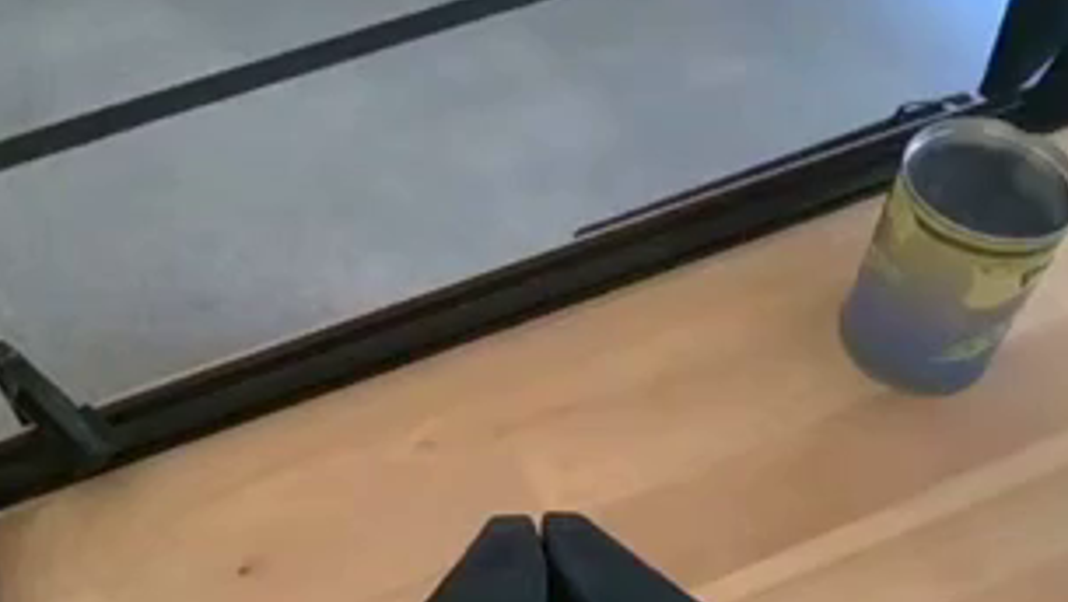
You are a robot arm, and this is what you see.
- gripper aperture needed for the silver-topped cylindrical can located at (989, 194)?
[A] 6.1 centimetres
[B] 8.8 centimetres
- [A]
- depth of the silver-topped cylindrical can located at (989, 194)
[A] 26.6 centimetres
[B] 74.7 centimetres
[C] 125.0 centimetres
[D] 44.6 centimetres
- [D]
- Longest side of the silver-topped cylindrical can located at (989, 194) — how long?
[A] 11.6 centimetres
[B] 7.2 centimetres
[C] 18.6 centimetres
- [A]
